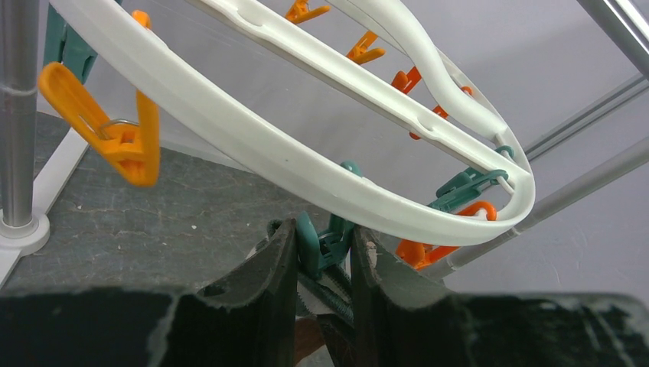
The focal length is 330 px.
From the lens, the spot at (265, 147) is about 91mm away.
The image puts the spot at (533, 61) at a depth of 610mm.
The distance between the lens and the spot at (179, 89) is 86mm.
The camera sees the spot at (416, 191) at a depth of 885mm.
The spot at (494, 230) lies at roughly 144mm from the camera.
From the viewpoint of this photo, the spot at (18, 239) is 384mm away.
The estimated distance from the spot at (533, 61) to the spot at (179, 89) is 701mm.
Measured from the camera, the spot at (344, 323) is 150mm away.
